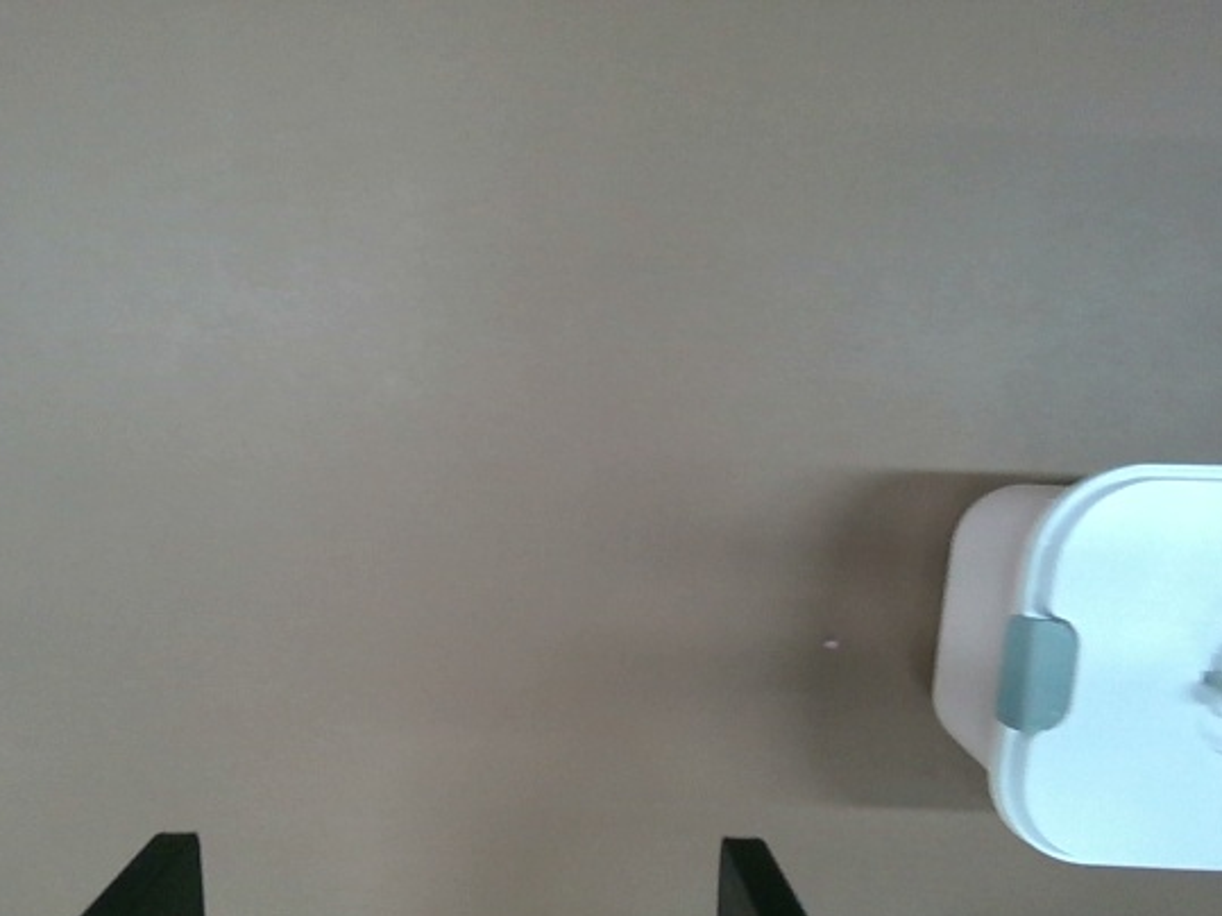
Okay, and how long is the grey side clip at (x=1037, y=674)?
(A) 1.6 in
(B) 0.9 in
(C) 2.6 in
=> C
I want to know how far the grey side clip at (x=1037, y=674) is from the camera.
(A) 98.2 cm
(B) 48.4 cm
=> B
